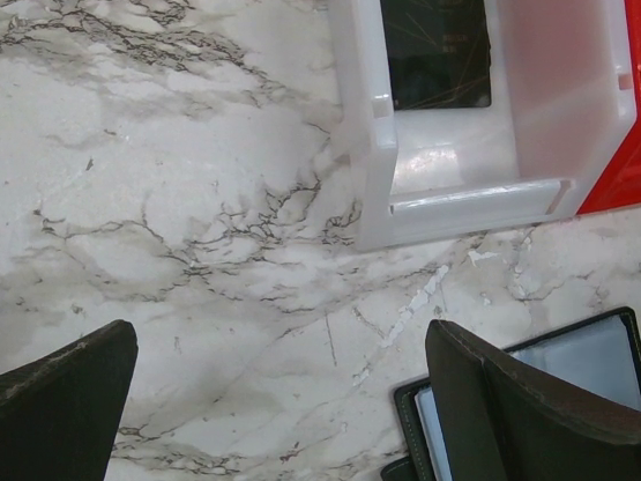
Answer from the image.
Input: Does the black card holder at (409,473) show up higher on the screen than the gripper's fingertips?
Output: No.
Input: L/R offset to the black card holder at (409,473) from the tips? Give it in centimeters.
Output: 7 cm right.
